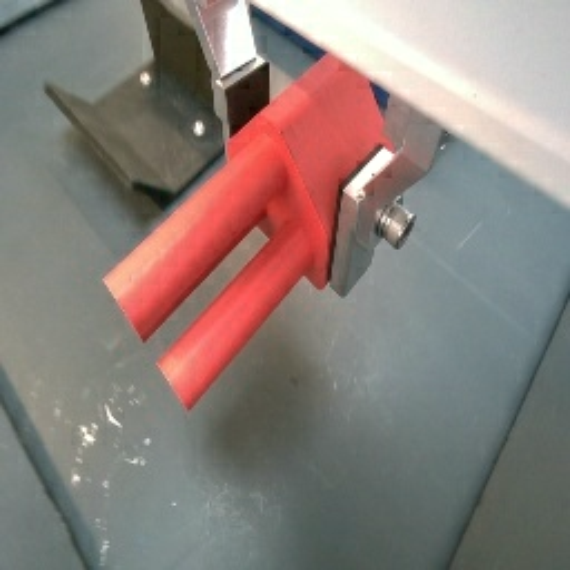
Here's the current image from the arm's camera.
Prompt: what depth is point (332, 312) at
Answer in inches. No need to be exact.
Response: Approx. 9 in.

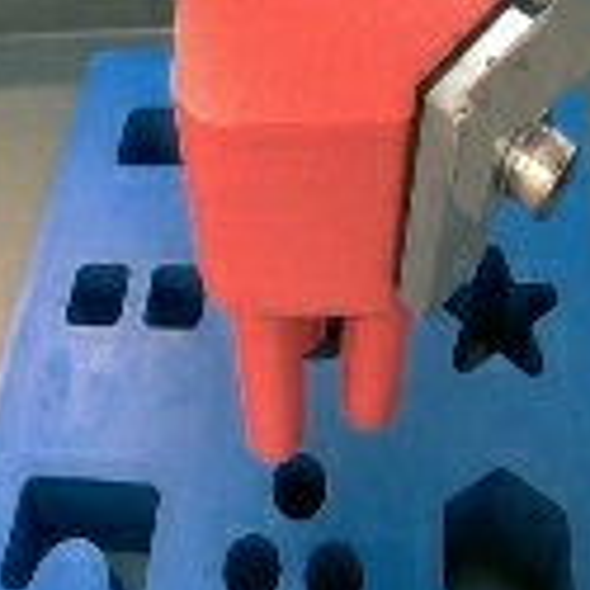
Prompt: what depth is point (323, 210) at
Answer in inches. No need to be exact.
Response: Approx. 5 in.

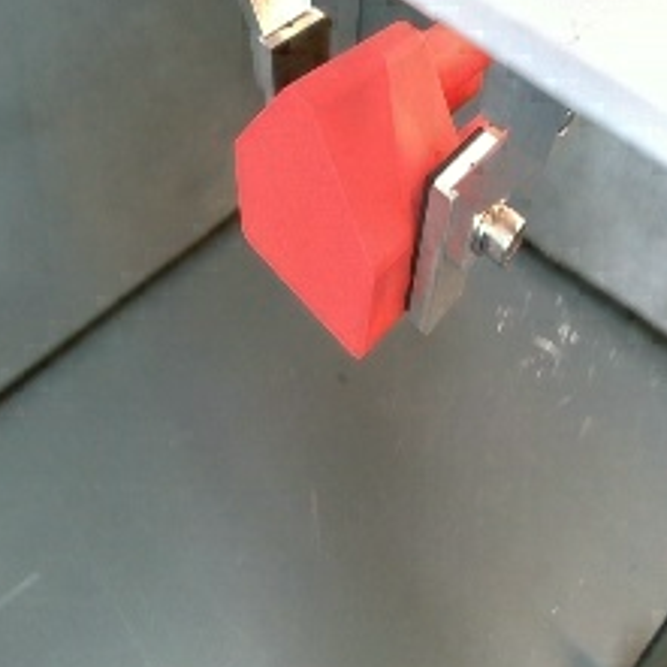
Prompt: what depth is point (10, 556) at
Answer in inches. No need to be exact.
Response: Approx. 7 in.

